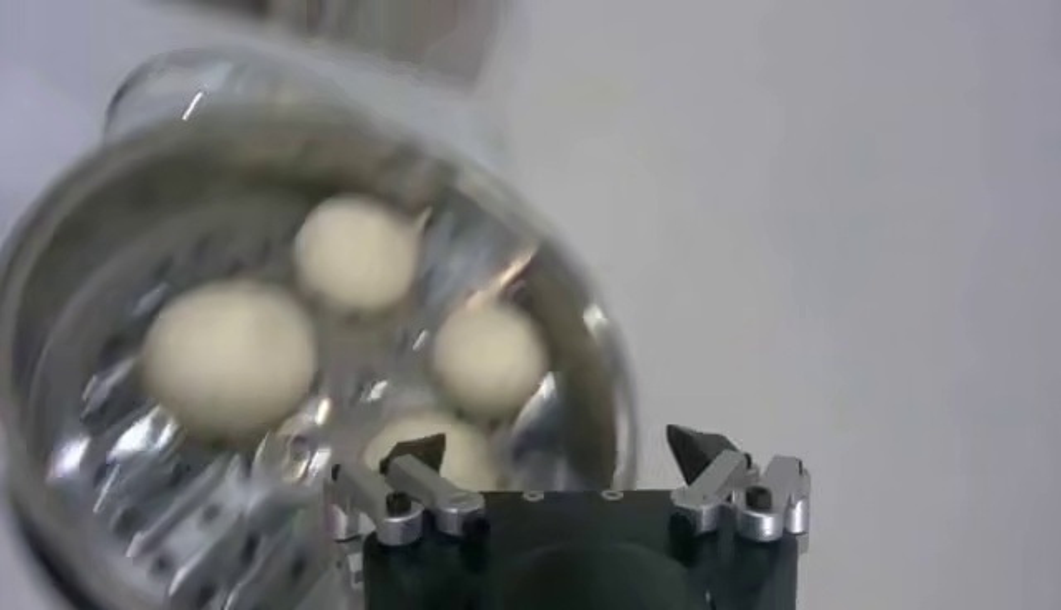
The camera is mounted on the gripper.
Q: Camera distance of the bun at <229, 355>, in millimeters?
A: Estimated at 253 millimeters.
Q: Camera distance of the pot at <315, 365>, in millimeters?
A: Estimated at 298 millimeters.
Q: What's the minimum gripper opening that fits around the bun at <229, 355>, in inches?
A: Approximately 3.1 inches.
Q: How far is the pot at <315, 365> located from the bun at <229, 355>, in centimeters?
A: Straight line: 5.2 centimeters.
